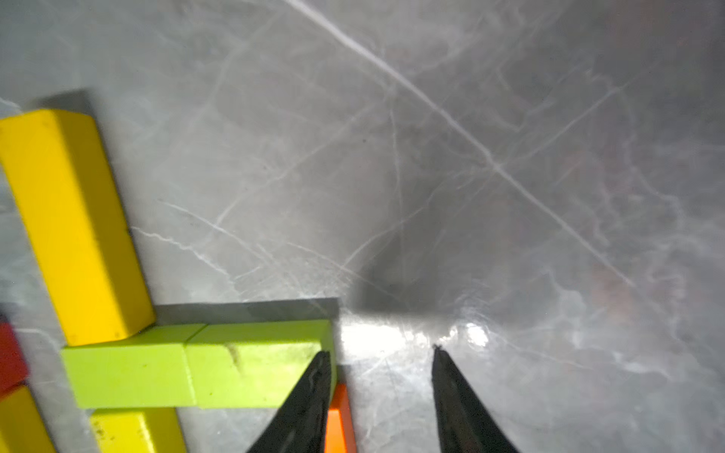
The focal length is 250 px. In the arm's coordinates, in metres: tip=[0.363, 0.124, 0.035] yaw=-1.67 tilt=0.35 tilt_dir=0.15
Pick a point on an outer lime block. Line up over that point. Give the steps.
Outer lime block: pixel (247, 361)
Where the gripper would land: (375, 333)
Error right in the image ≈ -0.054 m
Error up in the image ≈ -0.006 m
Image right, in the arm's axes = (cos(yaw), sin(yaw)) = (cos(-1.67), sin(-1.67)) = (-0.099, -0.995)
Image up, in the arm's axes = (-sin(yaw), cos(yaw)) = (0.995, -0.099)
Move = error right × image right + error up × image up = -0.054 × (-0.099, -0.995) + (-0.006) × (0.995, -0.099) = (-0.001, 0.054) m
Target = tip + move = (0.363, 0.124) + (-0.001, 0.054) = (0.362, 0.178) m
Length of the move = √((-0.001)² + 0.054²) = 0.054 m
Lined up to begin with (within 0.02 m)? 0.054 ≥ 0.02, so no
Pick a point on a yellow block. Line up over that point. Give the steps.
Yellow block: pixel (129, 430)
Where the gripper would land: (375, 333)
Error right in the image ≈ -0.114 m
Error up in the image ≈ -0.044 m
Image right, in the arm's axes = (cos(yaw), sin(yaw)) = (cos(-1.67), sin(-1.67)) = (-0.099, -0.995)
Image up, in the arm's axes = (-sin(yaw), cos(yaw)) = (0.995, -0.099)
Move = error right × image right + error up × image up = -0.114 × (-0.099, -0.995) + (-0.044) × (0.995, -0.099) = (-0.032, 0.118) m
Target = tip + move = (0.363, 0.124) + (-0.032, 0.118) = (0.331, 0.242) m
Length of the move = √((-0.032)² + 0.118²) = 0.122 m
Lined up to begin with (within 0.02 m)? 0.122 ≥ 0.02, so no
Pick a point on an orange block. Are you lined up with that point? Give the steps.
Orange block: pixel (341, 435)
Where the gripper would land: (375, 333)
Error right in the image ≈ -0.013 m
Error up in the image ≈ -0.039 m
Image right, in the arm's axes = (cos(yaw), sin(yaw)) = (cos(-1.67), sin(-1.67)) = (-0.099, -0.995)
Image up, in the arm's axes = (-sin(yaw), cos(yaw)) = (0.995, -0.099)
Move = error right × image right + error up × image up = -0.013 × (-0.099, -0.995) + (-0.039) × (0.995, -0.099) = (-0.038, 0.017) m
Target = tip + move = (0.363, 0.124) + (-0.038, 0.017) = (0.325, 0.141) m
Length of the move = √((-0.038)² + 0.017²) = 0.042 m
Lined up (within 0.02 m)? 0.042 ≥ 0.02, so no
